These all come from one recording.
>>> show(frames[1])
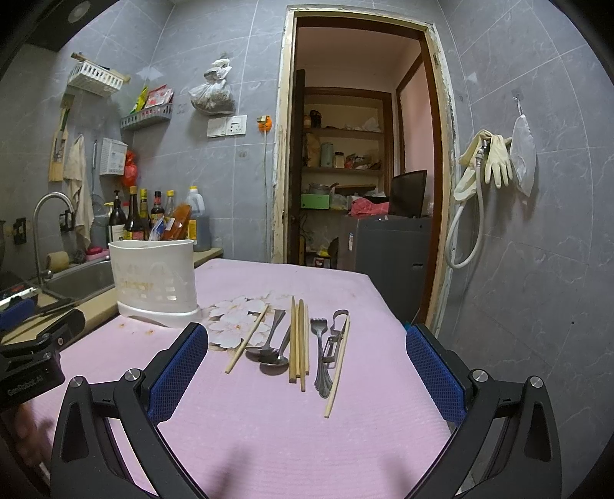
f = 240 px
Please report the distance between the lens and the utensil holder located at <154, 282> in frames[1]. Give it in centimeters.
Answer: 30.2 centimetres
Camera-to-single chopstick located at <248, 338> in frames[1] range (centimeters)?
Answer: 30.9 centimetres
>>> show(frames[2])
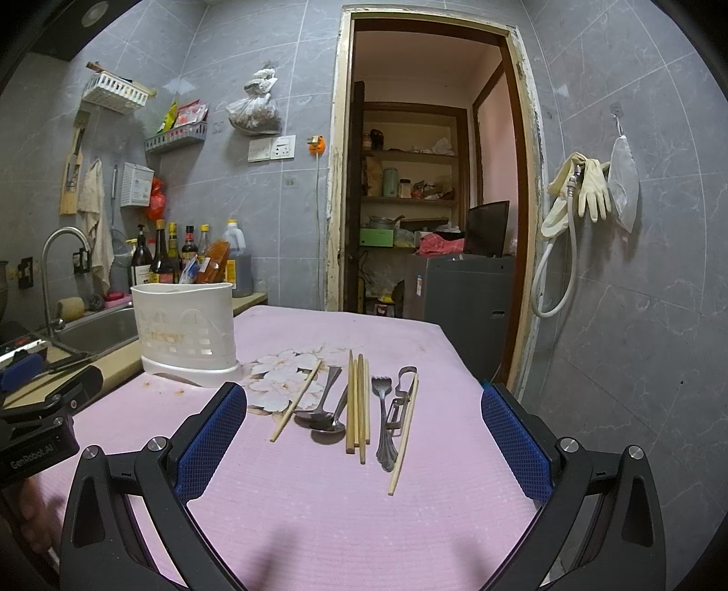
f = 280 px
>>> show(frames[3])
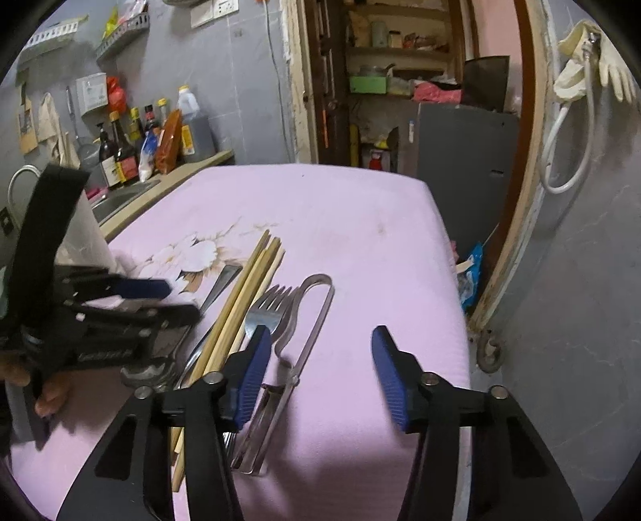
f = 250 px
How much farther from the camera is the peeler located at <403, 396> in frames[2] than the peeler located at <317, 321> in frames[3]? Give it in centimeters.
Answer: 15.2 centimetres
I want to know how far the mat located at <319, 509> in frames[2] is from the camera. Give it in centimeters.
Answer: 16.0 centimetres
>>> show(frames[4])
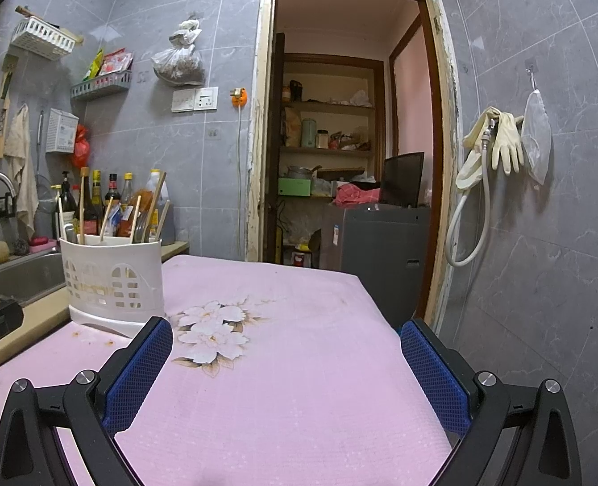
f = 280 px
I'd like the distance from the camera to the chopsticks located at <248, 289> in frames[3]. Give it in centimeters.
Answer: 19.6 centimetres
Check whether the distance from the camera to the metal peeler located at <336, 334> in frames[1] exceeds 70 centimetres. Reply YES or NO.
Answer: NO
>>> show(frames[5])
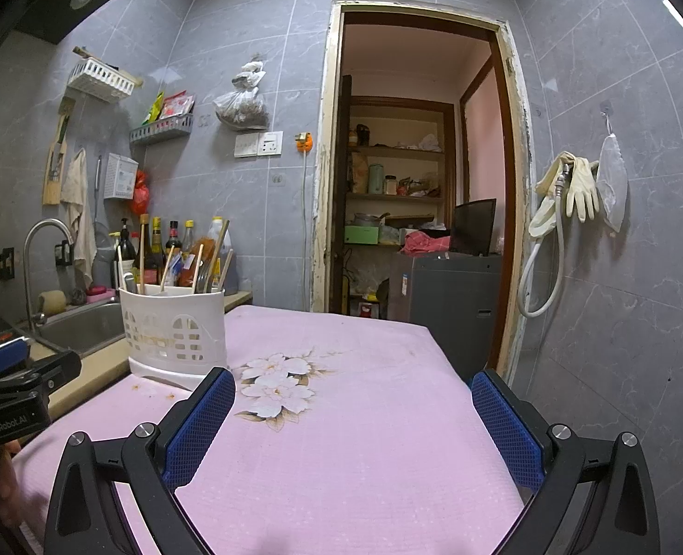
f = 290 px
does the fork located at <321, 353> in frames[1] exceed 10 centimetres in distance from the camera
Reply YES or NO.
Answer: YES
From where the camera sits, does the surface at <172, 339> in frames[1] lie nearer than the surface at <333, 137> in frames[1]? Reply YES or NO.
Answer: YES
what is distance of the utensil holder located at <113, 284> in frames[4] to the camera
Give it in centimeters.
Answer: 29.0 centimetres
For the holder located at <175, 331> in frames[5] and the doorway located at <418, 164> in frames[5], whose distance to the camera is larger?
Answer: the doorway
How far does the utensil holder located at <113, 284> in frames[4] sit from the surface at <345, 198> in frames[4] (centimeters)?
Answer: 173.2 centimetres
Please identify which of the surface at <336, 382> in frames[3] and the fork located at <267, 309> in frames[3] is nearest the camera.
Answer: the surface at <336, 382> in frames[3]
